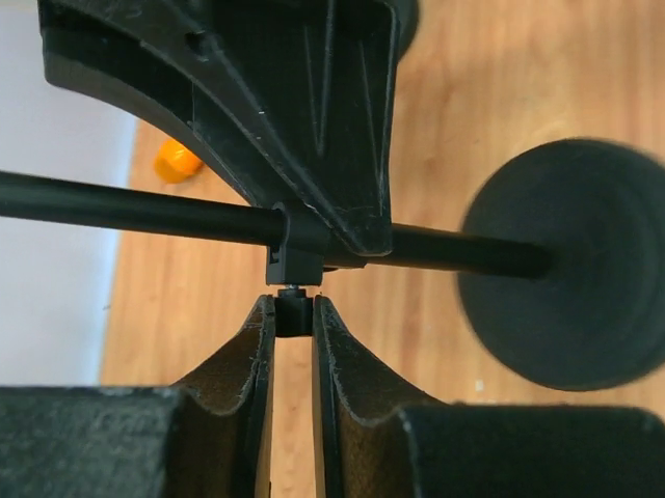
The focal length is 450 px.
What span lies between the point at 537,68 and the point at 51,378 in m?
0.639

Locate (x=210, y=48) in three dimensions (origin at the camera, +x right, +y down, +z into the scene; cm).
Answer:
(-3.3, -5.4, 11.9)

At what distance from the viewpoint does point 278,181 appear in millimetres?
147

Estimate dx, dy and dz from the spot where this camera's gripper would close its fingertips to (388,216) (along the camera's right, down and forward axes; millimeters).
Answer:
(30, -30, 1)

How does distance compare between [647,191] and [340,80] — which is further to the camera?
[647,191]

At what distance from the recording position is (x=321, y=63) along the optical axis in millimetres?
139

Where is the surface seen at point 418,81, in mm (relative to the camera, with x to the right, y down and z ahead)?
(73, -144, 393)

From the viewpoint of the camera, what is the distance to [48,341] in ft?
1.821

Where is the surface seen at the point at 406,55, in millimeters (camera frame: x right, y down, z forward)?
(65, -172, 403)

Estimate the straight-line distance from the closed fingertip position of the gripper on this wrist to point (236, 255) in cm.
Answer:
34.2

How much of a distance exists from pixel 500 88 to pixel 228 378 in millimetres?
344

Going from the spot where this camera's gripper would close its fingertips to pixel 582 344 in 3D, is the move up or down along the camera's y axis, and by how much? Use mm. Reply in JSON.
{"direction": "down", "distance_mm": 22}

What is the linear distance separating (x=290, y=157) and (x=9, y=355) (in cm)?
56.6

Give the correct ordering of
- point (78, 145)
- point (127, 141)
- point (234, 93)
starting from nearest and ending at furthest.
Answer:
1. point (234, 93)
2. point (78, 145)
3. point (127, 141)

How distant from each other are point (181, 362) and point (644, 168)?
460mm

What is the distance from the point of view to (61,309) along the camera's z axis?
570 millimetres

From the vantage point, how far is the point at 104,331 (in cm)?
60.9

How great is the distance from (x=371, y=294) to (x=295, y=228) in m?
0.254

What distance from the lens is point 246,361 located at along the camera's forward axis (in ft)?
0.290

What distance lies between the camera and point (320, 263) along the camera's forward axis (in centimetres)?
14.3

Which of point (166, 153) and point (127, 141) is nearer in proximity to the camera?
point (166, 153)

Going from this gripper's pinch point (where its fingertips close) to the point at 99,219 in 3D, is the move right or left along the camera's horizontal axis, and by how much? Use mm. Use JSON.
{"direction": "left", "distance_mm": 50}

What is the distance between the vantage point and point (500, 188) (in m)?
0.228

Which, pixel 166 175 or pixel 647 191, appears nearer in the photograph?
pixel 647 191

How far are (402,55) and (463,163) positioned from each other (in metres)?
0.122

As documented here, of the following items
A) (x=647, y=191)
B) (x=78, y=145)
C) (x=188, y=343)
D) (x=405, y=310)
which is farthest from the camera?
(x=78, y=145)

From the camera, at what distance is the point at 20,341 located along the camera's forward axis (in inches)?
20.74
